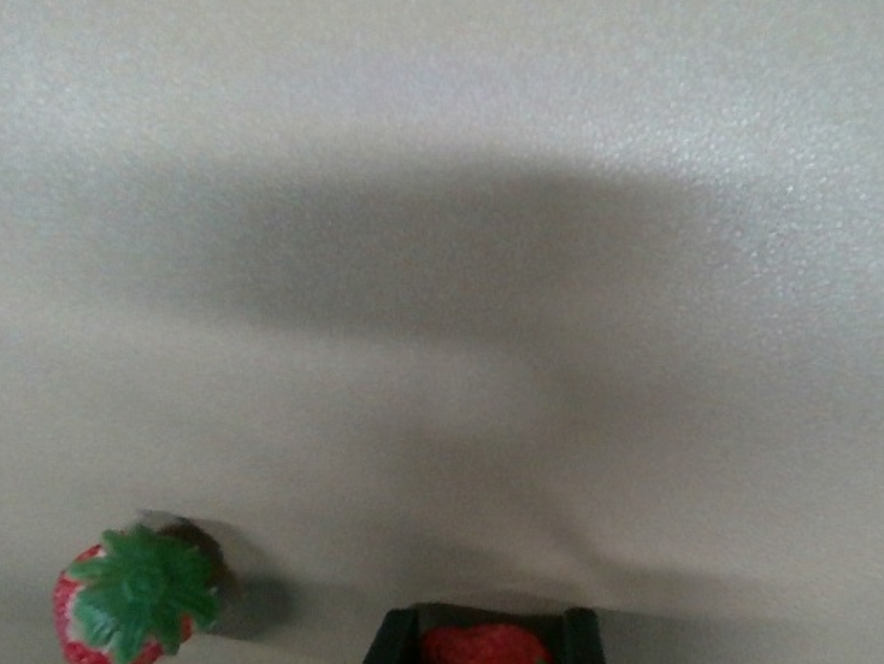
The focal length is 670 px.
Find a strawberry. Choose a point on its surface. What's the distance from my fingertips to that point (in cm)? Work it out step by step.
Where the fingertips would meet: pixel (473, 644), depth ≈ 16.4 cm
Strawberry: pixel (131, 597), depth ≈ 14.9 cm
Ahead = object depth - fingertip depth = 14.9 - 16.4 = -1.5 cm
Right of the fingertips ≈ -7.6 cm
Down from the fingertips ≈ -1.5 cm
Distance = √(ahead² + right² + down²) = √((-1.5)² + (-7.6)² + (-1.5)²) = 7.9 cm
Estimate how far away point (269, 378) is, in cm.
14.7
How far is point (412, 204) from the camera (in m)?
0.134
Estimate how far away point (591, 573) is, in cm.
15.3
